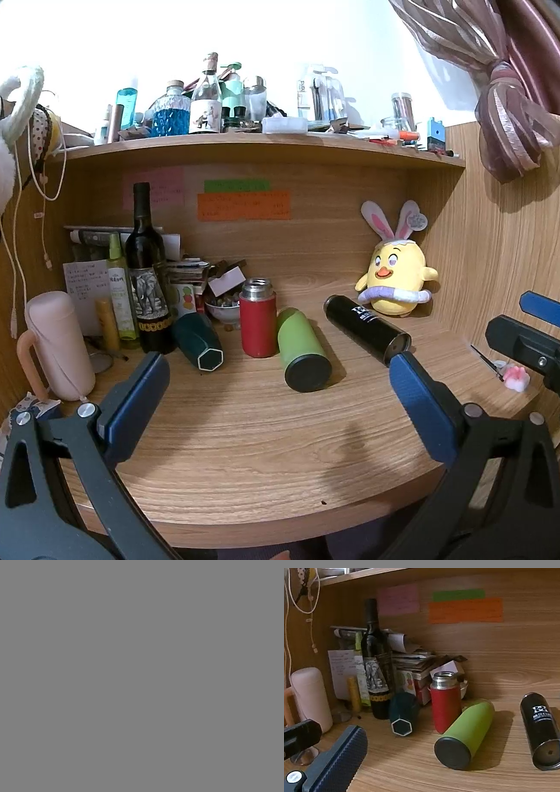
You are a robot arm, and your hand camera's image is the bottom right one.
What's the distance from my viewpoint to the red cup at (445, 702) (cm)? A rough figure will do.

The red cup at (445, 702) sits about 44 centimetres away.

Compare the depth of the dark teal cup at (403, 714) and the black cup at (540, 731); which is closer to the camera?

The closer one is the black cup.

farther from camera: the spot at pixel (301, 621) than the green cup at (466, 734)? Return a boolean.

true

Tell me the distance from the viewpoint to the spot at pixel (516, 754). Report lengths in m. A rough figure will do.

0.37 metres.

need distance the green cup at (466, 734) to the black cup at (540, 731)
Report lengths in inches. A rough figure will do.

That's roughly 5 inches.

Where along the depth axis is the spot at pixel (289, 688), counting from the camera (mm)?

Depth: 457 millimetres.

